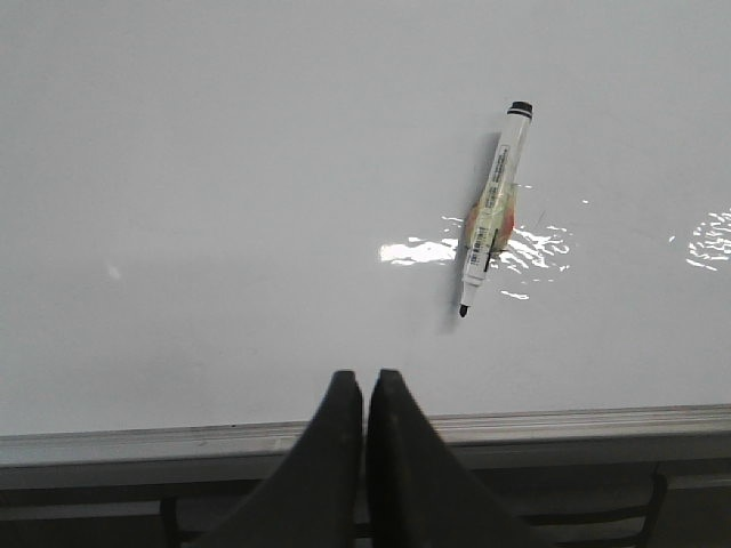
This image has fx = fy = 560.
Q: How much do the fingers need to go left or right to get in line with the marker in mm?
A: 79 mm to the right
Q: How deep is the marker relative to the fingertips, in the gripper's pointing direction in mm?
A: roughly 230 mm
